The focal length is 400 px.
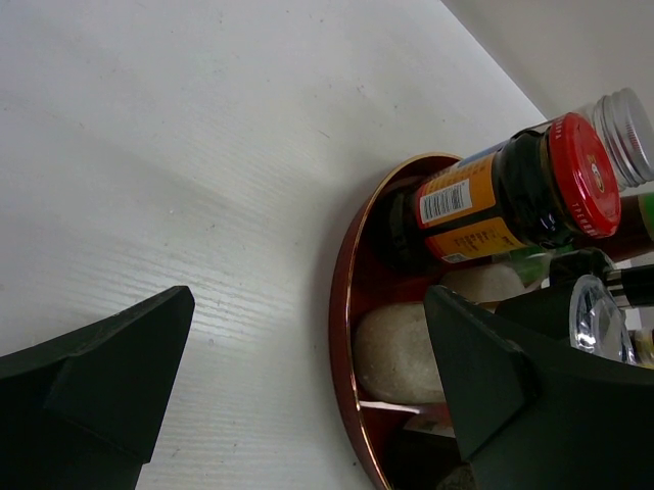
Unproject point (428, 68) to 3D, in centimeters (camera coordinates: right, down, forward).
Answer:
(11.1, -18.4, 40.1)

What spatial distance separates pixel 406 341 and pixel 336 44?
23.6cm

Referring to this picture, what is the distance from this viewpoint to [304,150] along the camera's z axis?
0.27m

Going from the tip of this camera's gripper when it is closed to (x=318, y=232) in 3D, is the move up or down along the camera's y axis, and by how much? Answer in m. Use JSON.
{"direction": "up", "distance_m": 0.029}

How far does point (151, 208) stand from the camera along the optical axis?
0.643 feet

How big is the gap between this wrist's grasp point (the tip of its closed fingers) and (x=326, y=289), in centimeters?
10.6

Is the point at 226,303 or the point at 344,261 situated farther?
the point at 344,261

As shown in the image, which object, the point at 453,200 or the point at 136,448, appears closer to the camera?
the point at 136,448

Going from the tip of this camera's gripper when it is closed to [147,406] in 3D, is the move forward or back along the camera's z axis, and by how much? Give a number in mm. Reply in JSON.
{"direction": "back", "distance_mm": 36}

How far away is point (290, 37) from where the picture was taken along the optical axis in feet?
0.93

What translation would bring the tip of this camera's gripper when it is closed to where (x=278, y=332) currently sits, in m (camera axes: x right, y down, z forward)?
(-0.019, 0.030, 0.077)

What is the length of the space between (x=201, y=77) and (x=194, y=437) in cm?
19.4

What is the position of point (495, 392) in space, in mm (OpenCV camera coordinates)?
(40, 32, 90)

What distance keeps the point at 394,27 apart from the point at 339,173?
19.3 centimetres

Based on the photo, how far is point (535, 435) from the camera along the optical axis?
0.07 m

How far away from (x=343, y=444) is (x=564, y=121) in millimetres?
213

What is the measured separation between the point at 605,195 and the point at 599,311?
0.07 meters

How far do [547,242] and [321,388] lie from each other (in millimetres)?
150

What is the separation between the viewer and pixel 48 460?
0.245ft

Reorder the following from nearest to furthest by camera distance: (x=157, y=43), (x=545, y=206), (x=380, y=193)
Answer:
(x=545, y=206)
(x=157, y=43)
(x=380, y=193)

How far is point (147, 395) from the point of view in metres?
0.11

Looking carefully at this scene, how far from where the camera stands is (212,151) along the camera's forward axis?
22.4 cm

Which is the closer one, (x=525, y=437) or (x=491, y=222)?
(x=525, y=437)

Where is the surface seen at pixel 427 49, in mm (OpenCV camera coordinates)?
(112, -208, 408)

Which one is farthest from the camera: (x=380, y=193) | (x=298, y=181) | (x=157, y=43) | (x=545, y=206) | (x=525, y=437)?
(x=380, y=193)

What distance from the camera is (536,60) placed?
1.770 feet

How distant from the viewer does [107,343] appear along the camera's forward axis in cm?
9.4
